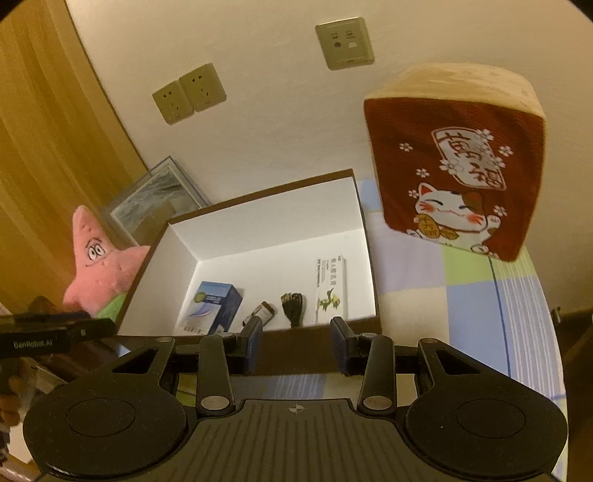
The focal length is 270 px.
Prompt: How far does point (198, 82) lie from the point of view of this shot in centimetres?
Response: 45.9 centimeters.

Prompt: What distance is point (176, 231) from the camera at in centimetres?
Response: 48.9 centimeters.

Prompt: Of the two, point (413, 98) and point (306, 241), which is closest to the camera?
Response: Point (413, 98).

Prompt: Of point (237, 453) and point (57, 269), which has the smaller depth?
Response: Point (237, 453).

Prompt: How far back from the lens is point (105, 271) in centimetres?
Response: 41.4 centimeters.

